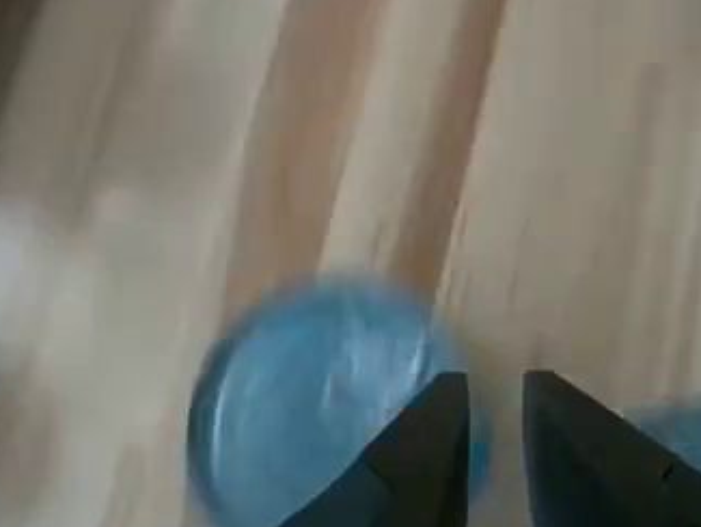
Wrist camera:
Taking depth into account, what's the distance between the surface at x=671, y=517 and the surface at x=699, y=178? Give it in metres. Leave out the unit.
0.173
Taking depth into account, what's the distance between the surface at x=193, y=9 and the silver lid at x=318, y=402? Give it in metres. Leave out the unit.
0.182
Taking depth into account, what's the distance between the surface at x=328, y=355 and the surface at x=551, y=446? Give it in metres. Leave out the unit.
0.123
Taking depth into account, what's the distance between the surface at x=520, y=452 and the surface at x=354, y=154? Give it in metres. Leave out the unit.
0.118
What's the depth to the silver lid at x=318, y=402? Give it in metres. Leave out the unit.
0.199
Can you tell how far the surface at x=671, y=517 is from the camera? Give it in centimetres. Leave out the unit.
5.9
